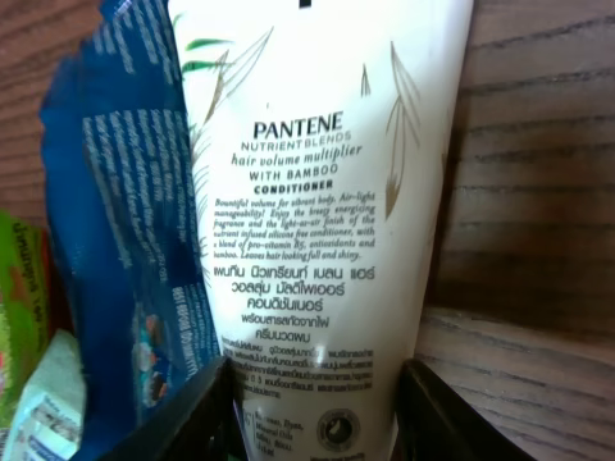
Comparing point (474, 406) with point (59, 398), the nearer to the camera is point (474, 406).
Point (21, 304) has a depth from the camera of 15.9 centimeters.
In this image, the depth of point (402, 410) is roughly 9.0 centimeters.
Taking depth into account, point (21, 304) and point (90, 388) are 4.6 centimeters apart.
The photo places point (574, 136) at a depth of 9.4 centimeters.
